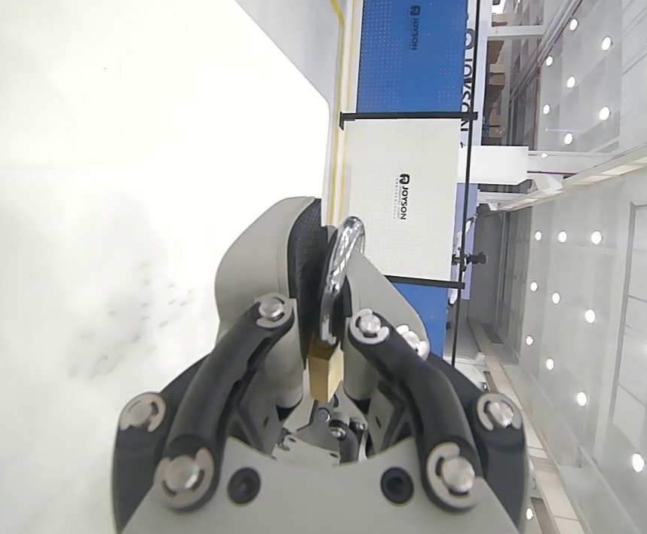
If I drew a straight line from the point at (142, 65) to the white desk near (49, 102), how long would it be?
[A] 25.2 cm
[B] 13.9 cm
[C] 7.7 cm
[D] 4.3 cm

[C] 7.7 cm

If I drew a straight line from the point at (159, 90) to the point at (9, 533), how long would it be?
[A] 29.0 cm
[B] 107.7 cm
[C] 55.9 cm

[A] 29.0 cm

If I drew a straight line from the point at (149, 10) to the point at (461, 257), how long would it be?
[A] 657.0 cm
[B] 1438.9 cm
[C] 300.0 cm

[C] 300.0 cm

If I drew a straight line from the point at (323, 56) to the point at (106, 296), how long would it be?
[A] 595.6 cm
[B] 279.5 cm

[B] 279.5 cm

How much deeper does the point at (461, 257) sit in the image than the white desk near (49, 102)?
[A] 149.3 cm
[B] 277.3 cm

[B] 277.3 cm

